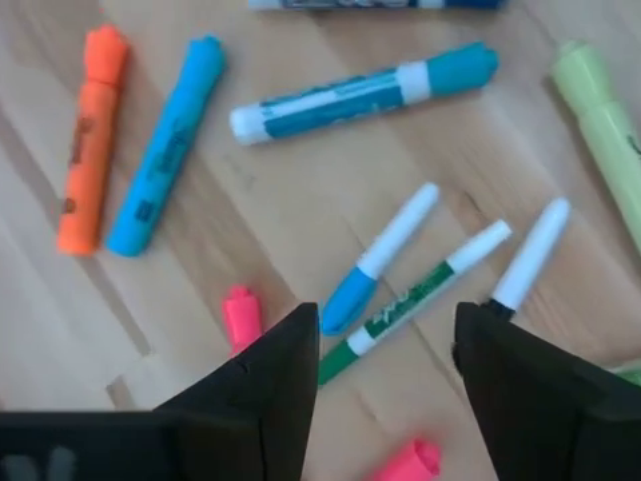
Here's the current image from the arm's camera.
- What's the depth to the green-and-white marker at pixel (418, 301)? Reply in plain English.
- From the viewpoint of this photo, the green-and-white marker at pixel (418, 301) is 19.4 centimeters away.
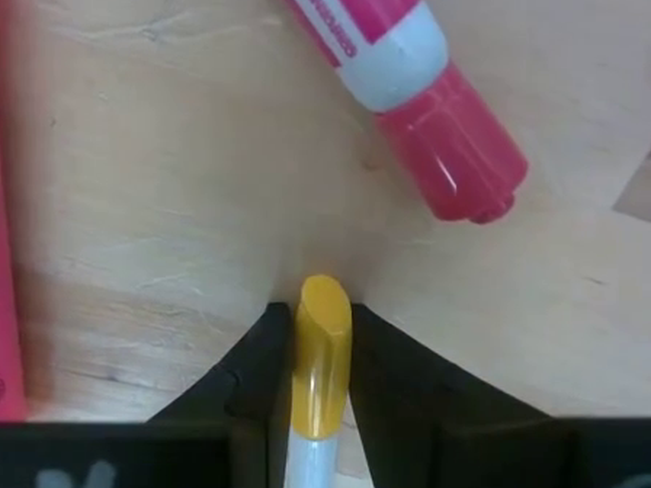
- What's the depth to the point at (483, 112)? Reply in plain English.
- From the viewpoint of this photo, the point at (483, 112) is 7.9 centimeters away.
